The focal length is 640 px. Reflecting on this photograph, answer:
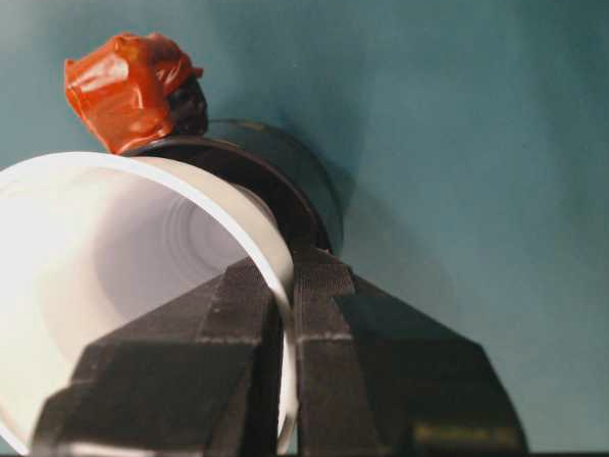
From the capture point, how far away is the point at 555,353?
0.231 meters

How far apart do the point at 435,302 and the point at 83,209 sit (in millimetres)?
135

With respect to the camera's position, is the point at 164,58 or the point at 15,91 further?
the point at 15,91

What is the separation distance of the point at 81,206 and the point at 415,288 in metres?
0.129

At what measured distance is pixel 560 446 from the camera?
240mm

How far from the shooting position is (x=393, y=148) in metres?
0.218

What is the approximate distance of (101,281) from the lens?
15.3 cm

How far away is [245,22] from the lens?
0.213 m

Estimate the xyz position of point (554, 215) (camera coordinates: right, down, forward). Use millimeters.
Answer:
(86, -5, 218)

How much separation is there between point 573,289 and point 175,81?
0.502 feet

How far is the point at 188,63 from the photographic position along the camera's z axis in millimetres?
182

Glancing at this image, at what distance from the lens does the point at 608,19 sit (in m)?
0.201

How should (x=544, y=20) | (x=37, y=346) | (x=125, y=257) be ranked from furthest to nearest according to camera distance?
(x=544, y=20)
(x=125, y=257)
(x=37, y=346)

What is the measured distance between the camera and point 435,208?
0.222 m

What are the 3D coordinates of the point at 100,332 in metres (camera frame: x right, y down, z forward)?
(-0.048, 0.024, 0.150)

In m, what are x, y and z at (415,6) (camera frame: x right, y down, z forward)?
(0.036, -0.071, 0.206)

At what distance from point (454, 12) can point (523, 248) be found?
0.083 meters

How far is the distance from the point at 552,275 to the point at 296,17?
0.125 metres

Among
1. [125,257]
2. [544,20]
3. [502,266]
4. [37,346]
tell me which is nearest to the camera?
[37,346]

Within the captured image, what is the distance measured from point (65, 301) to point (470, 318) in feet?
0.473

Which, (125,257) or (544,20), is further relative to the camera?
(544,20)

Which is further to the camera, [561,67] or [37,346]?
[561,67]

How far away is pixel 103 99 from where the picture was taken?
148 mm
